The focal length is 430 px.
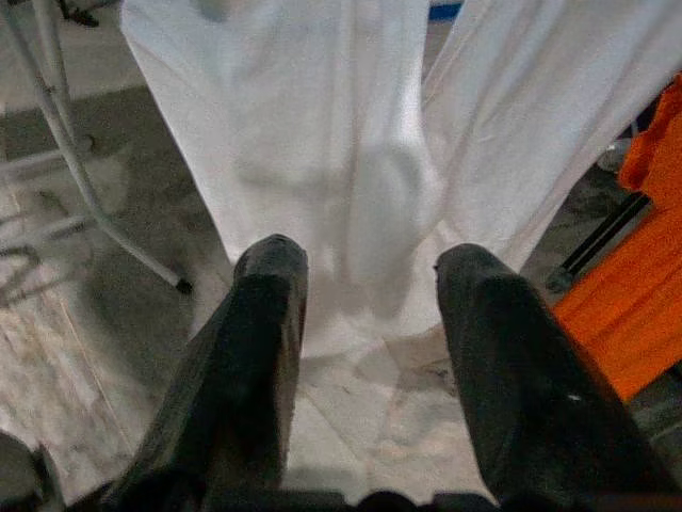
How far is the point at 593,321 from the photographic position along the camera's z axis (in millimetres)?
627

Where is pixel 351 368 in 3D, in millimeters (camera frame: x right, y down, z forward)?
(23, 244, 883)

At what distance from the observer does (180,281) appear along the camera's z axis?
904mm

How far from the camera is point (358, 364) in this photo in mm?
891

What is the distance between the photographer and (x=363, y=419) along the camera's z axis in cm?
82.0

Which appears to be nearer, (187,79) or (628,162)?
(187,79)

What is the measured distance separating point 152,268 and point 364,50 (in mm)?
793

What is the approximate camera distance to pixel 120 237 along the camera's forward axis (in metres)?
0.908

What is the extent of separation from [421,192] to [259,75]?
12.7cm

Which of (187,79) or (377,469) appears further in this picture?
(377,469)

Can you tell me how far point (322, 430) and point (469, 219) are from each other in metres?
0.596

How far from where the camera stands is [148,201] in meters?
1.065

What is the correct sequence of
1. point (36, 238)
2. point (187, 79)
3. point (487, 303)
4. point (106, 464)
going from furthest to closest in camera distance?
point (36, 238), point (106, 464), point (187, 79), point (487, 303)

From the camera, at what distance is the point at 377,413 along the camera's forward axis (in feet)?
2.730

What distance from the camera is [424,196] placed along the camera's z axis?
11.42 inches

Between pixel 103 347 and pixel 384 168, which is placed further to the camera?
pixel 103 347

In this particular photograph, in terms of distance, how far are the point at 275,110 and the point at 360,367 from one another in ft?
2.329

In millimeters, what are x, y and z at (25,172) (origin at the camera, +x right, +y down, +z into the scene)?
(-790, -196, 1061)

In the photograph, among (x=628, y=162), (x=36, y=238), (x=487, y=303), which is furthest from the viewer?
(x=36, y=238)

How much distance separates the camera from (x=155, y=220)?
1.030m

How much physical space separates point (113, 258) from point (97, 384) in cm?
28.5

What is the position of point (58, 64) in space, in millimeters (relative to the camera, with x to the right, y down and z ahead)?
(-476, -314, 716)

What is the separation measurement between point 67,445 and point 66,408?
0.066m
